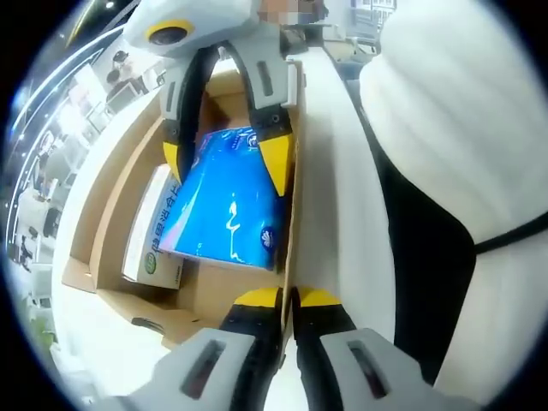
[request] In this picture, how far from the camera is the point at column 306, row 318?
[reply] Roughly 68 mm
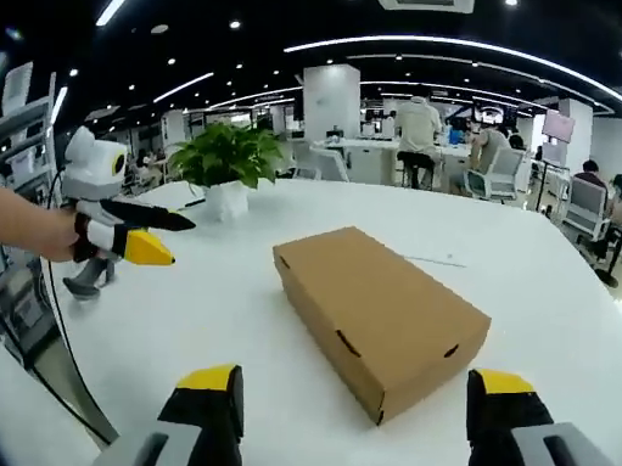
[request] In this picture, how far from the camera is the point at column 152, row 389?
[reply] Roughly 253 mm
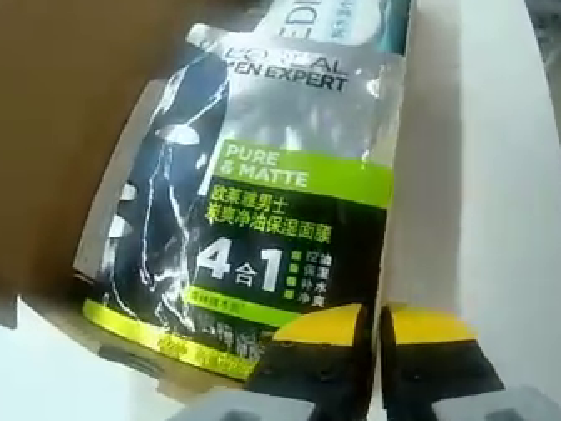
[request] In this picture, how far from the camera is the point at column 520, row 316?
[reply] Roughly 149 mm
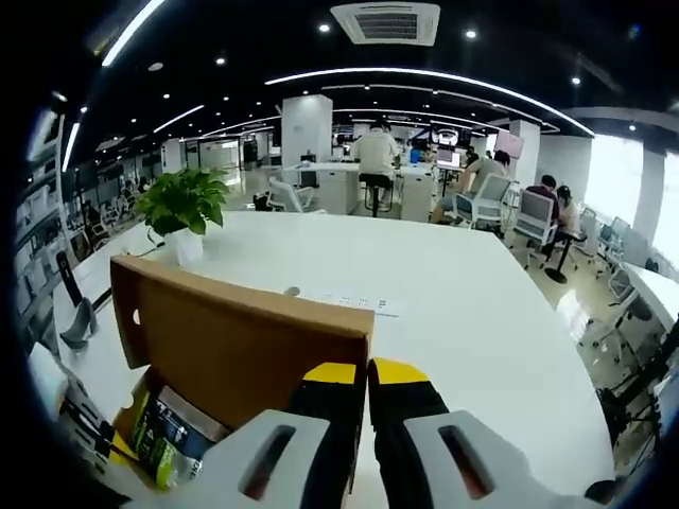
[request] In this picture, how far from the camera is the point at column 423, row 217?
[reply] Roughly 3073 mm
